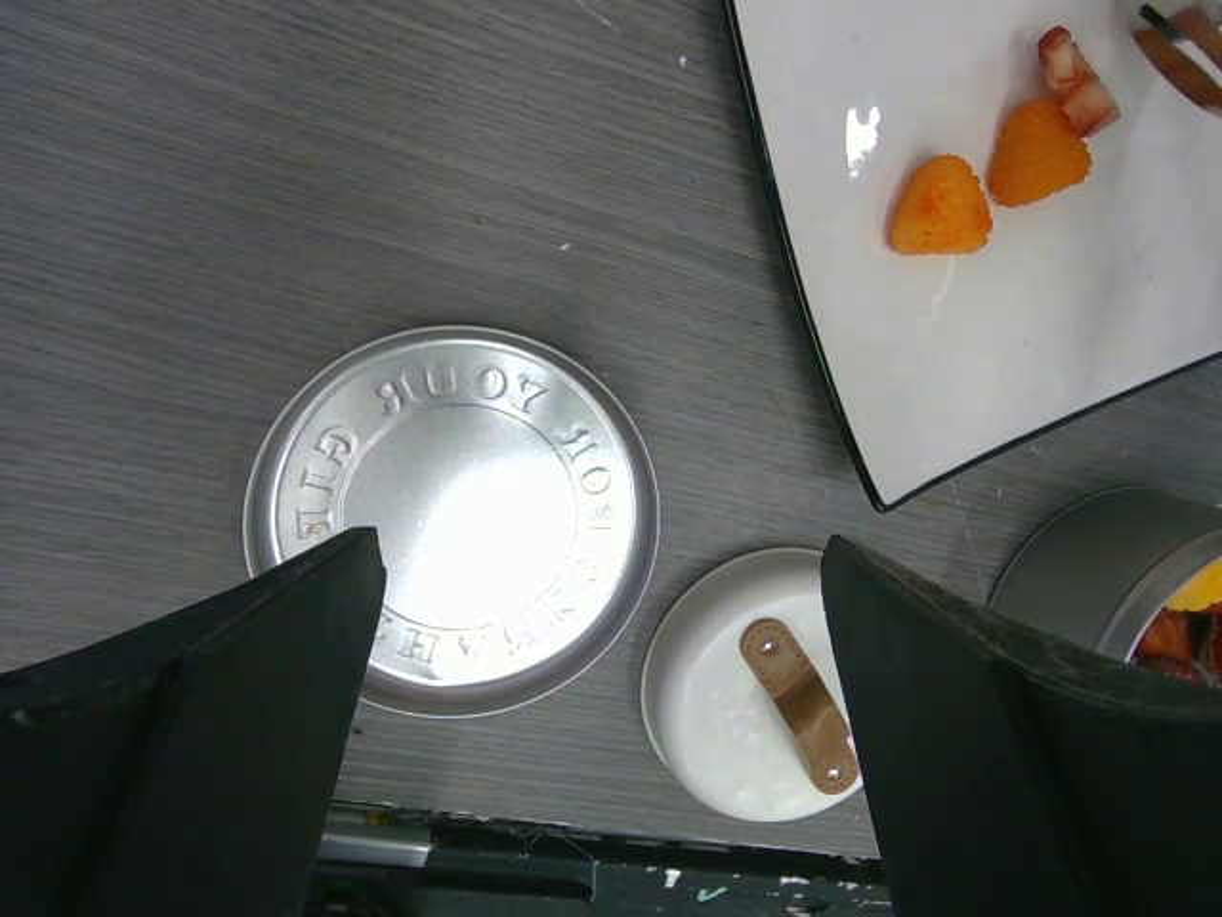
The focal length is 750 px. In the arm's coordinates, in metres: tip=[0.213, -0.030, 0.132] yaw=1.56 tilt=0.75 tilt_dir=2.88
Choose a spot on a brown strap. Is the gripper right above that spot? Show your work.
Brown strap: pixel (770, 648)
Spot straight below the gripper: (529, 455)
Offset right in the picture ≈ 0.084 m
Offset up in the picture ≈ -0.069 m
Picture right, in the arm's axes = (cos(yaw), sin(yaw)) = (cos(1.56), sin(1.56)) = (0.011, 1.000)
Picture up, in the arm's axes = (-sin(yaw), cos(yaw)) = (-1.000, 0.011)
Move = offset right × picture right + offset up × picture up = 0.084 × (0.011, 1.000) + (-0.069) × (-1.000, 0.011) = (0.070, 0.083) m
Goal = tip + move = (0.213, -0.030) + (0.070, 0.083) = (0.283, 0.053) m
Length of the move = √(0.070² + 0.083²) = 0.109 m
Lined up (within 0.02 m)? 0.109 ≥ 0.02, so no
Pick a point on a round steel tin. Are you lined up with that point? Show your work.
Round steel tin: pixel (499, 469)
Spot straight below the gripper: (529, 455)
Offset right in the picture ≈ -0.011 m
Offset up in the picture ≈ -0.005 m
Picture right, in the arm's axes = (cos(yaw), sin(yaw)) = (cos(1.56), sin(1.56)) = (0.011, 1.000)
Picture up, in the arm's axes = (-sin(yaw), cos(yaw)) = (-1.000, 0.011)
Move = offset right × picture right + offset up × picture up = -0.011 × (0.011, 1.000) + (-0.005) × (-1.000, 0.011) = (0.005, -0.011) m
Goal = tip + move = (0.213, -0.030) + (0.005, -0.011) = (0.218, -0.041) m
Length of the move = √(0.005² + (-0.011)²) = 0.012 m
Lined up (within 0.02 m)? 0.012 < 0.02, so yes
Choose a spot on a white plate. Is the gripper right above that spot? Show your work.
White plate: pixel (951, 358)
Spot straight below the gripper: (529, 455)
Offset right in the picture ≈ 0.155 m
Offset up in the picture ≈ 0.035 m
Picture right, in the arm's axes = (cos(yaw), sin(yaw)) = (cos(1.56), sin(1.56)) = (0.011, 1.000)
Picture up, in the arm's axes = (-sin(yaw), cos(yaw)) = (-1.000, 0.011)
Move = offset right × picture right + offset up × picture up = 0.155 × (0.011, 1.000) + 0.035 × (-1.000, 0.011) = (-0.033, 0.155) m
Goal = tip + move = (0.213, -0.030) + (-0.033, 0.155) = (0.180, 0.125) m
Length of the move = √((-0.033)² + 0.155²) = 0.158 m
Lined up (within 0.02 m)? 0.158 ≥ 0.02, so no
